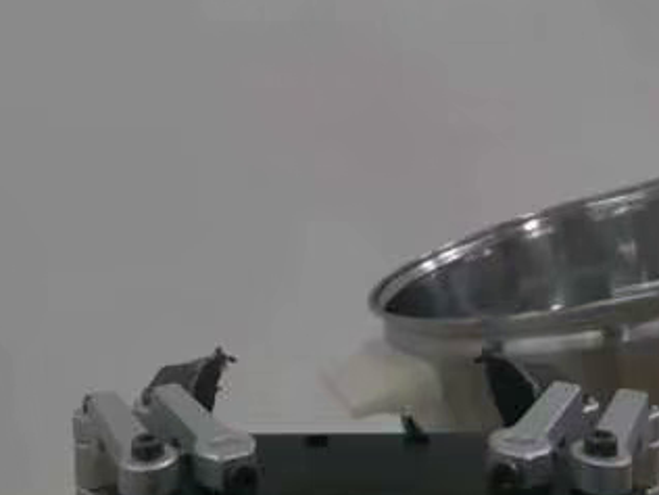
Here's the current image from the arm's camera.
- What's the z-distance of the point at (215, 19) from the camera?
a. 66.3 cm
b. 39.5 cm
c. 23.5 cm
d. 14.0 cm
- a.
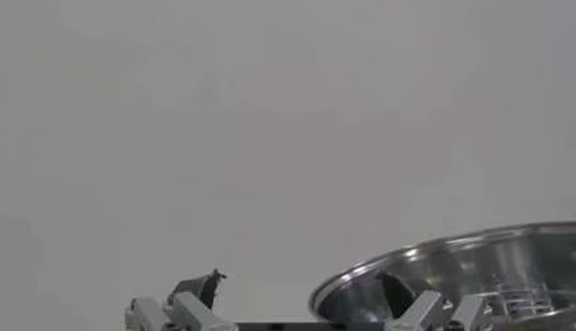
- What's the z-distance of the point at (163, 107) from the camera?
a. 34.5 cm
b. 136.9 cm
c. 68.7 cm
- c.
